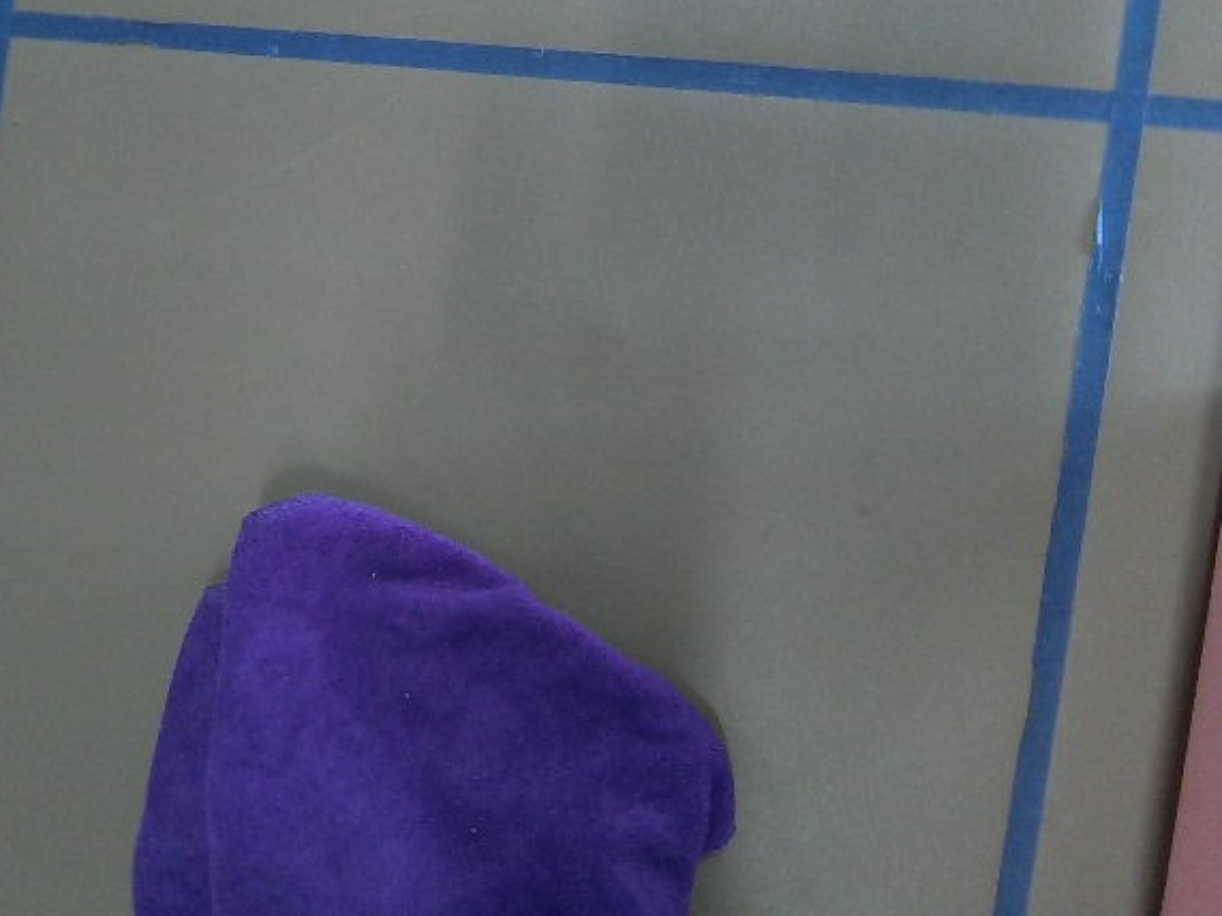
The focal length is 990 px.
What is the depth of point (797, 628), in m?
0.333
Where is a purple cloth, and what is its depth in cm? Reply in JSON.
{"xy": [401, 739], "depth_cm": 34.1}
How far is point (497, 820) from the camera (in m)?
0.330
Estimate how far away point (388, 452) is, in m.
0.356
